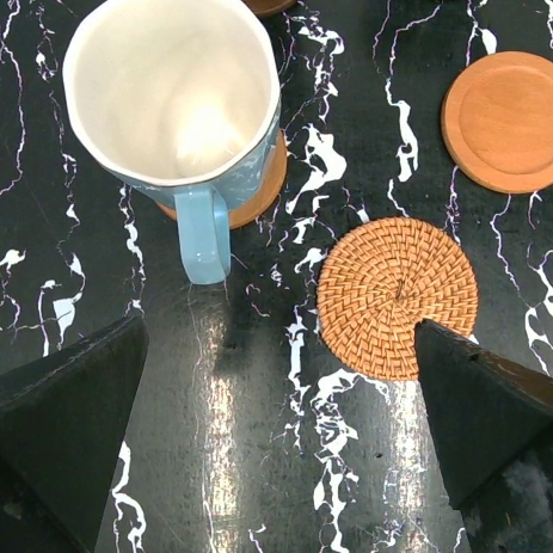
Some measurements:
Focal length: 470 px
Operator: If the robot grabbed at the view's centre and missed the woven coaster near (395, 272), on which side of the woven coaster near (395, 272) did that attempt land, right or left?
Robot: Left
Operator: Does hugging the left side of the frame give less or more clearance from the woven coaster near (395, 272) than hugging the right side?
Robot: More
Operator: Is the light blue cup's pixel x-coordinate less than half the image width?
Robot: Yes
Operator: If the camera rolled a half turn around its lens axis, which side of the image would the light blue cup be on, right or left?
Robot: Right
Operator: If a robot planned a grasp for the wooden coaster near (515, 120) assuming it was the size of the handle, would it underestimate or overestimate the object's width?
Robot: Underestimate
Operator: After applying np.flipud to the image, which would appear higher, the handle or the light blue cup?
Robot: The handle
